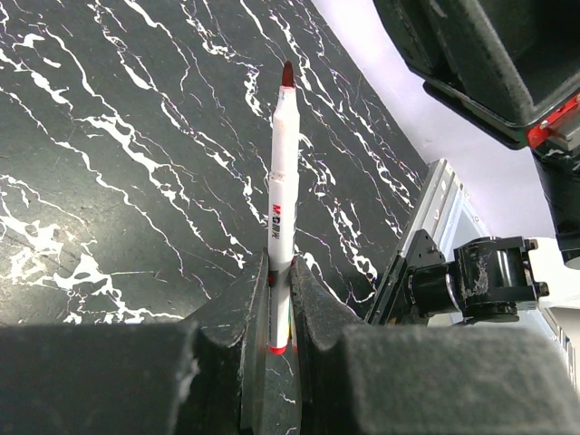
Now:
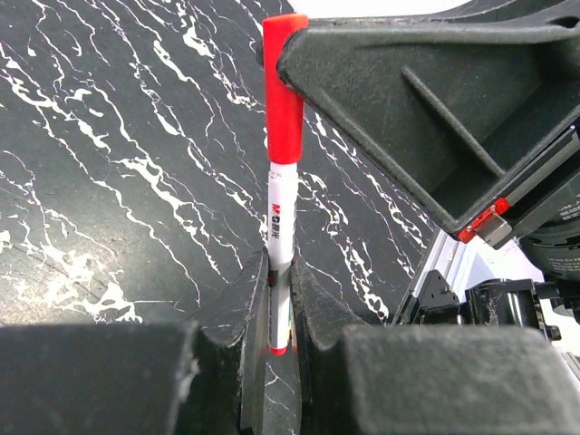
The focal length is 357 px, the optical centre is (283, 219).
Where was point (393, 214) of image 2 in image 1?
[381, 173]
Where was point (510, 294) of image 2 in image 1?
[500, 252]
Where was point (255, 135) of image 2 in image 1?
[235, 90]
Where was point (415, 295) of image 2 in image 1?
[403, 256]
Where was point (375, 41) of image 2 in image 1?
out of view
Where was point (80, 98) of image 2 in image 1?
[31, 45]
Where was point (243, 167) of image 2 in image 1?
[223, 124]
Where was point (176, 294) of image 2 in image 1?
[156, 264]
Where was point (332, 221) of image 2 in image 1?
[319, 182]
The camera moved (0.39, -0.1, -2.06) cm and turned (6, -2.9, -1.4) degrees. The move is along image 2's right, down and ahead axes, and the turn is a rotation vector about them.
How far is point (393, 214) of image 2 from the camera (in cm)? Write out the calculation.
Same point in image 1: (381, 173)
Lens distortion: small
With the camera's turn undone = (381, 173) rotated by (-6, 2.9, 1.4) degrees = (401, 213)
Disparity in x = 401 - 393 = 8 px, too small to triangulate
Depth by eye: about 52.9 cm
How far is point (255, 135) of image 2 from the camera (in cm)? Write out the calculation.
Same point in image 1: (235, 90)
Lens distortion: small
With the camera's turn undone = (235, 90) rotated by (-6, 2.9, 1.4) degrees = (257, 131)
Disparity in y = 131 - 135 = -4 px, too small to triangulate
Depth by eye: about 41.6 cm
